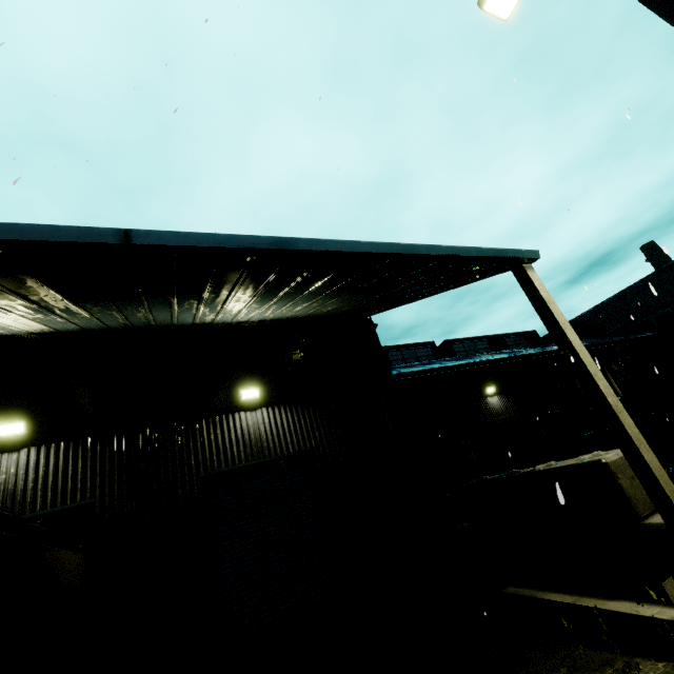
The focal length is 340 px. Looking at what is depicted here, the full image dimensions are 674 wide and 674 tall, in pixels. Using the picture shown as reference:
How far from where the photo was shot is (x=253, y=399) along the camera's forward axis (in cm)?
941

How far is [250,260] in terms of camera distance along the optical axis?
14.0ft

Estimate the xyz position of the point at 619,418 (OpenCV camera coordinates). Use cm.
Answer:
(429, 124, 512)

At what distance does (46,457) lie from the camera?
23.8 feet

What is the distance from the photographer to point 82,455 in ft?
24.5

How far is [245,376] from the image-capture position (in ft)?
31.7

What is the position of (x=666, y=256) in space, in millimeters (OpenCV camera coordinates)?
(60150, -14725, 61594)

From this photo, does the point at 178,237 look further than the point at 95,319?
No

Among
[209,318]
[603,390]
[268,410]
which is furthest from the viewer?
[268,410]

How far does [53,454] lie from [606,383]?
10800mm

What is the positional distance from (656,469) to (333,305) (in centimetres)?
659

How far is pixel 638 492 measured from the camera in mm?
5504

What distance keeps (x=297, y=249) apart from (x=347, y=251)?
713 millimetres

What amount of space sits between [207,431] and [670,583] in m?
8.80

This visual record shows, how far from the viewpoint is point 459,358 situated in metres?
18.1

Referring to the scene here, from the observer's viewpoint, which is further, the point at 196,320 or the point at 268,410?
the point at 268,410

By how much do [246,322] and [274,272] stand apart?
17.0ft

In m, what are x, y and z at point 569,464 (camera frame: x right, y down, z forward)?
(4.25, 2.34, 6.17)

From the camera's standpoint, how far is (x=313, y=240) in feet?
14.6

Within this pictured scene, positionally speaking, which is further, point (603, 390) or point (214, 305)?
point (214, 305)

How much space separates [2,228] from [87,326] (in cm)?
507

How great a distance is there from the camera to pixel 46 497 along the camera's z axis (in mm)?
6930

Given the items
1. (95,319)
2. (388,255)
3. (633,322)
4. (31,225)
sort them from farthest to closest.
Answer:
(633,322) → (95,319) → (388,255) → (31,225)
